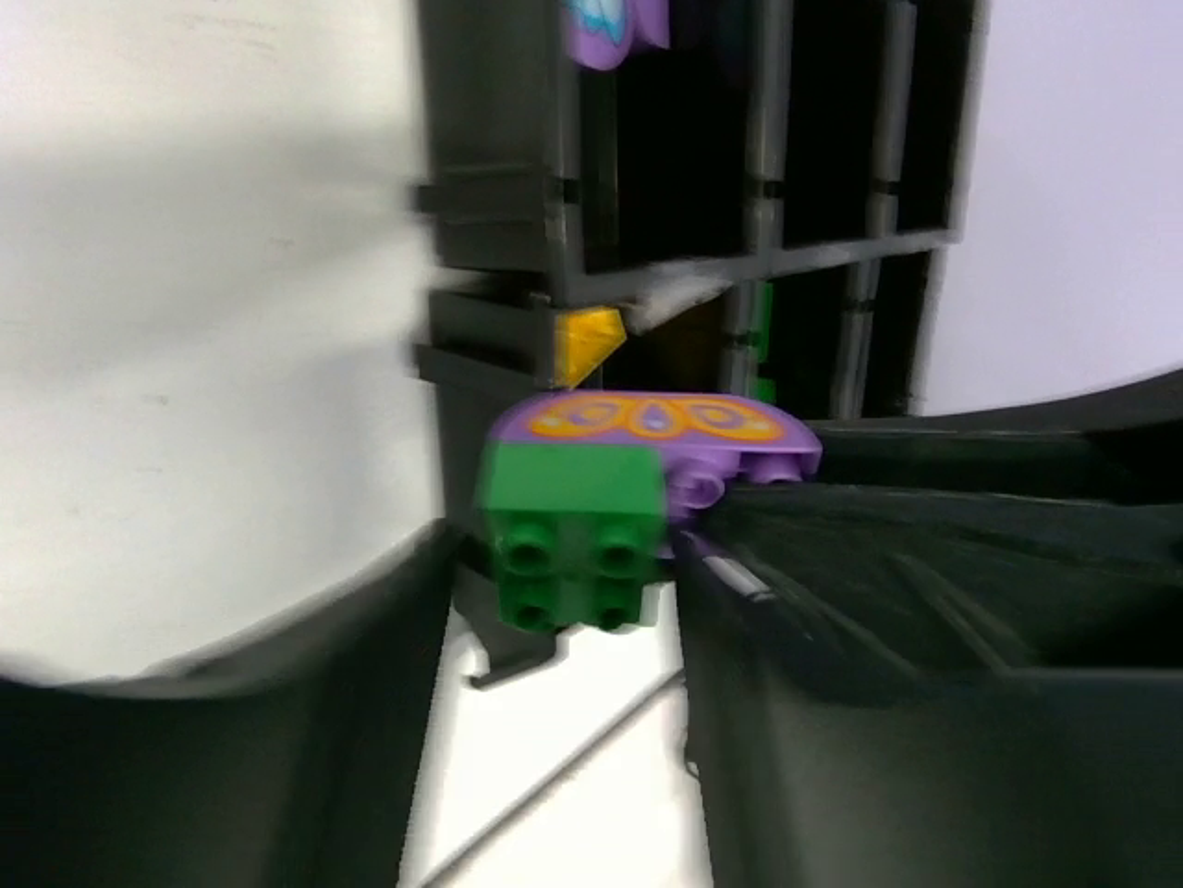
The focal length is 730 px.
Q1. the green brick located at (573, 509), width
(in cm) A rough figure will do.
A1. 3 cm

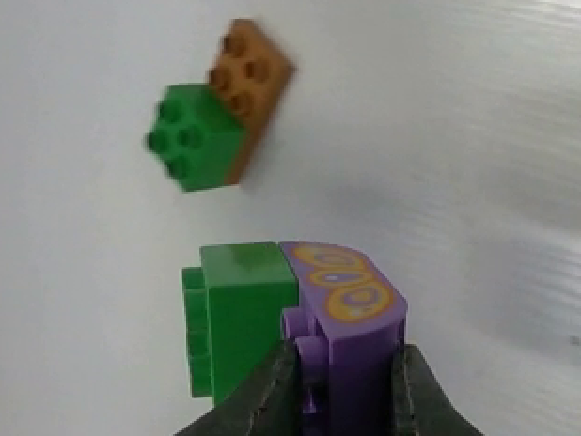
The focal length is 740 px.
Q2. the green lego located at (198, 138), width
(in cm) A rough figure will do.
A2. 4 cm

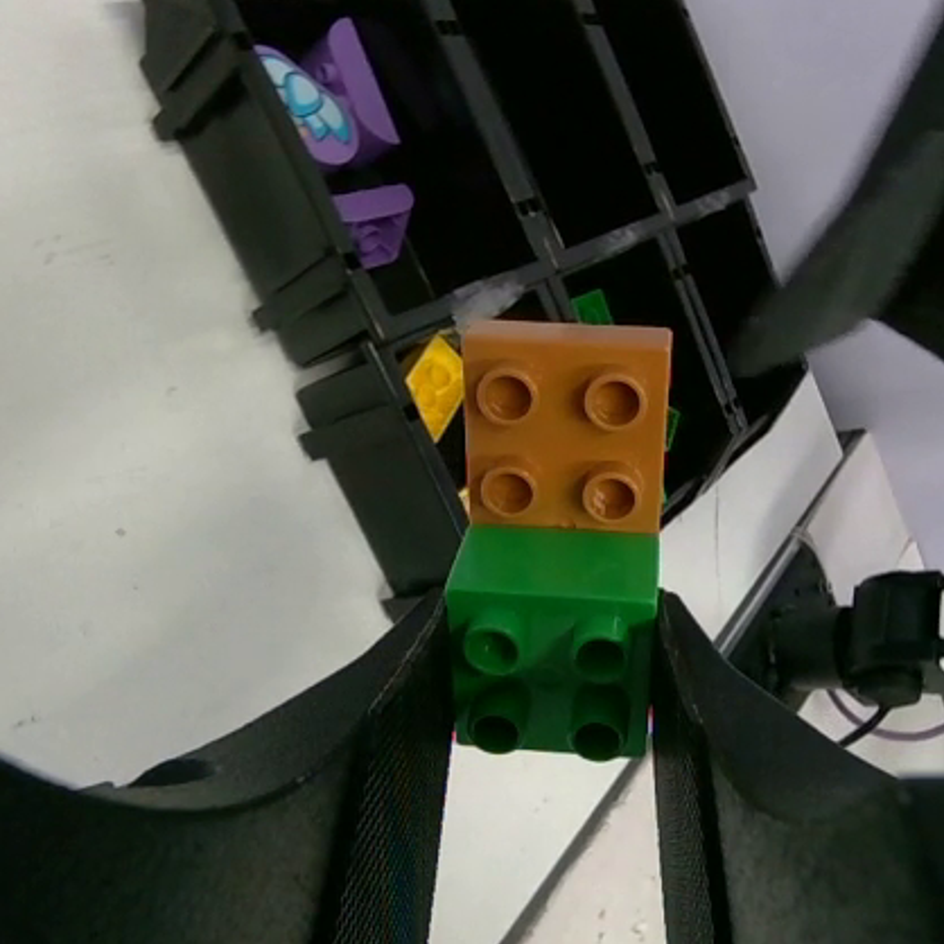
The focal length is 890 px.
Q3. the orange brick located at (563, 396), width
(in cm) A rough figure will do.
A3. 3 cm

